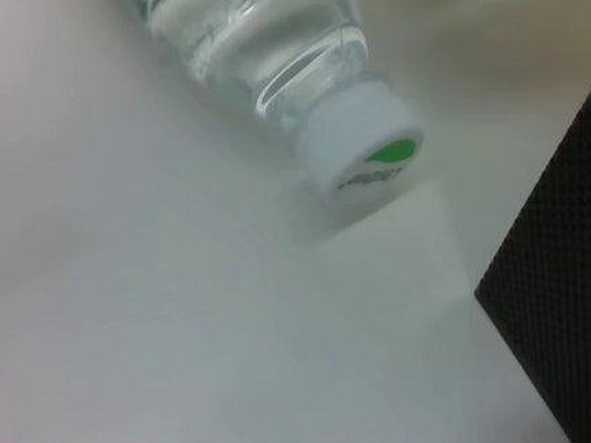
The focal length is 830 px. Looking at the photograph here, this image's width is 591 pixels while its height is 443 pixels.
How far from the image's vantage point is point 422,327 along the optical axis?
22.9cm

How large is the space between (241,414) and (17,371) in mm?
61

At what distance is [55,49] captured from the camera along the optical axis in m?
0.268

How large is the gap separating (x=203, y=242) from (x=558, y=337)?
0.103 meters

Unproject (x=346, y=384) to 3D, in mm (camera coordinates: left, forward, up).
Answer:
(-14, 223, -44)

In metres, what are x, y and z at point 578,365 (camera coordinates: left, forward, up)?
(-0.066, 0.191, -0.034)

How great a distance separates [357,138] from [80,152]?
9.2 cm

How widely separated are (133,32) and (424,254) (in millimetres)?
118

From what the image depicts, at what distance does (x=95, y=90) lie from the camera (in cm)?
26.2

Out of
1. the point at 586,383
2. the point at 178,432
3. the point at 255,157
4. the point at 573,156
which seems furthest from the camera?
the point at 255,157

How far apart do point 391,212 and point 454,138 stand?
0.032m

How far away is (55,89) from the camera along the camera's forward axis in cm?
26.3

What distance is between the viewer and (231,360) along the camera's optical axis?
226 mm

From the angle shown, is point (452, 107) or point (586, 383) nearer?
point (586, 383)

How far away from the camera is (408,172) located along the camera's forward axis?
0.817ft

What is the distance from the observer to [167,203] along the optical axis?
0.808ft

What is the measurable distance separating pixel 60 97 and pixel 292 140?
8.2 centimetres

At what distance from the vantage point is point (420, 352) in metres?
0.226

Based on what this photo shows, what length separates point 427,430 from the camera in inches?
8.56

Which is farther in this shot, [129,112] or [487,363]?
[129,112]

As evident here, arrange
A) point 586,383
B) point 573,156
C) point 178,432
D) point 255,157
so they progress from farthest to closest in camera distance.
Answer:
point 255,157 > point 178,432 > point 586,383 > point 573,156

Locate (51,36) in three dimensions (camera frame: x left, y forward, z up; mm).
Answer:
(77, 271, 58)
